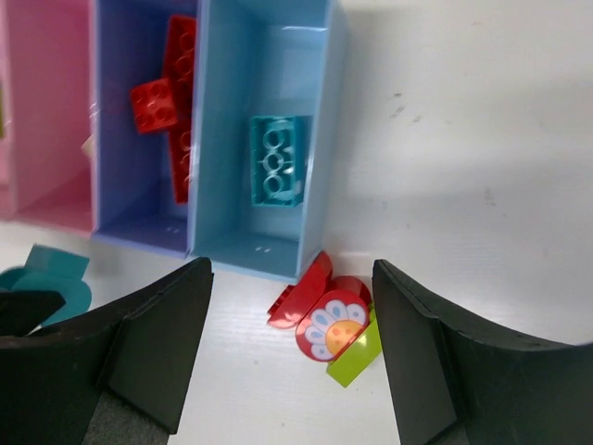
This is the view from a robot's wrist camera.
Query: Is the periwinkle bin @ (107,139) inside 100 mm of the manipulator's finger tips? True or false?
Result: False
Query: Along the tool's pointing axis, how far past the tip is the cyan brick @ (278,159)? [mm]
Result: Approx. 119 mm
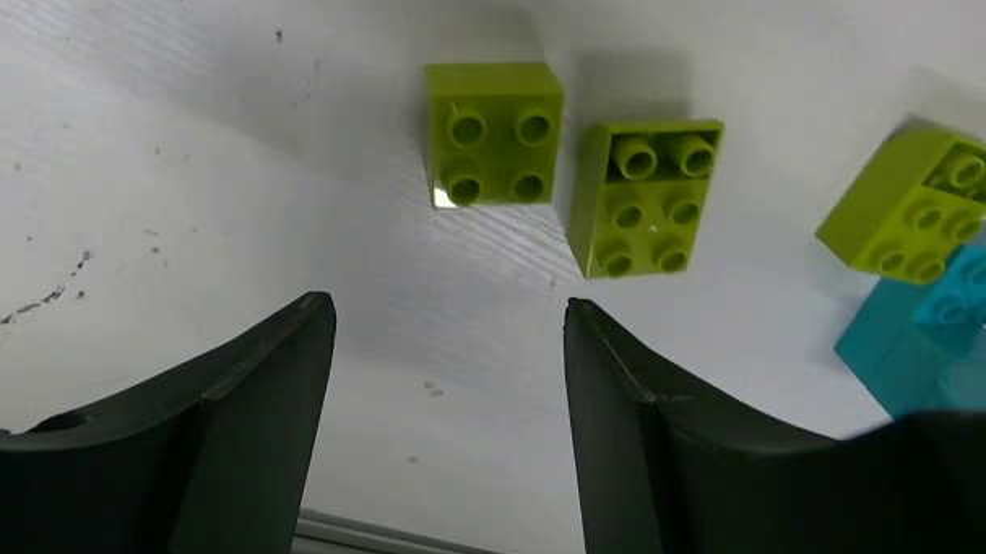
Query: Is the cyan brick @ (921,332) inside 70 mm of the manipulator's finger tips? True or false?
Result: False
